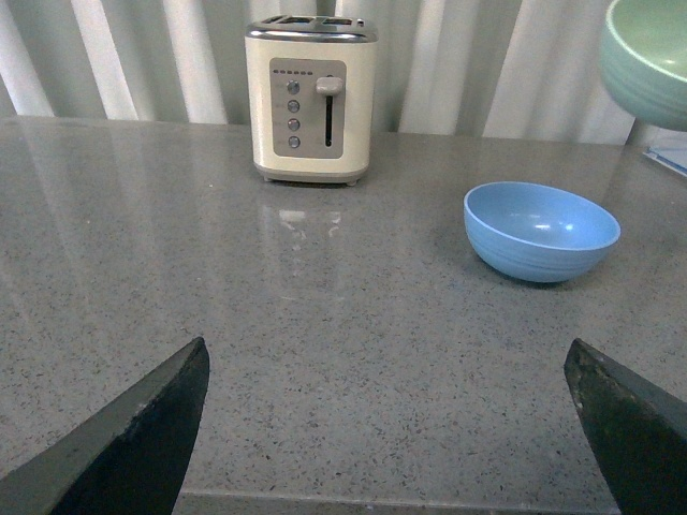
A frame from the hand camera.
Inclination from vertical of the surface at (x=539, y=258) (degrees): 16
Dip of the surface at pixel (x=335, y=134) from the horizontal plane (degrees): 85
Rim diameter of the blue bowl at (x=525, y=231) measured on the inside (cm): 12.7
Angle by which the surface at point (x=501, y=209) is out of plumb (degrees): 23
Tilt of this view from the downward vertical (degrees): 59
